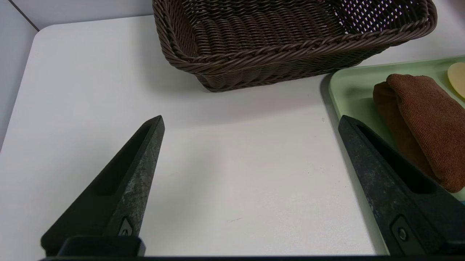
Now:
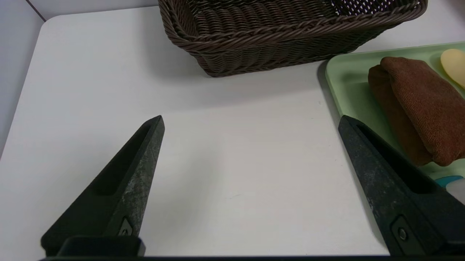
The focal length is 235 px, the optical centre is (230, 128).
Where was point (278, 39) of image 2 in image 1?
[281, 60]
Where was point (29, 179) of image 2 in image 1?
[22, 201]
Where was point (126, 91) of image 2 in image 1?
[123, 106]
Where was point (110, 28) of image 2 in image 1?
[106, 38]
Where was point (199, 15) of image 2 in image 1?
[198, 25]
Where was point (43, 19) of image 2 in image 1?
[36, 29]
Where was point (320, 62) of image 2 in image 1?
[323, 75]
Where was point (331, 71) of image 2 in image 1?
[334, 86]
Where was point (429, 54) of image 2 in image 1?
[436, 67]
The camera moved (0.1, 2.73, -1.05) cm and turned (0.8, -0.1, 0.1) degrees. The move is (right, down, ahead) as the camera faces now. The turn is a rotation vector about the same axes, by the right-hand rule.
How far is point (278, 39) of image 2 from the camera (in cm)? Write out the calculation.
Match in image 1: (281, 60)
Lens distortion: small
Without the rotation = (281, 60) rotated by (-0.8, 0.1, -0.1) degrees = (281, 63)
Parallax in y = 63 - 39 = 24 px
Pixels from centre = 63 - 128 = -65 px
Depth = (focal length · move down - pixels from centre · move ahead) / parallax = (235 · 2.73 - (-65) · (-1.05)) / 24 = (641.55 - 68.25) / 24 = 573.3 / 24 = 23.9 cm
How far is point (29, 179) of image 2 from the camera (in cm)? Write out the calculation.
Match in image 1: (22, 201)
Lens distortion: small
Without the rotation = (22, 201) rotated by (-0.8, 0.1, -0.1) degrees = (22, 205)
Parallax in y = 205 - 179 = 26 px
Pixels from centre = 205 - 128 = 77 px
Depth = (focal length · move down - pixels from centre · move ahead) / parallax = (235 · 2.73 - 77 · (-1.05)) / 26 = (641.55 - (-80.85)) / 26 = 722.4 / 26 = 27.8 cm
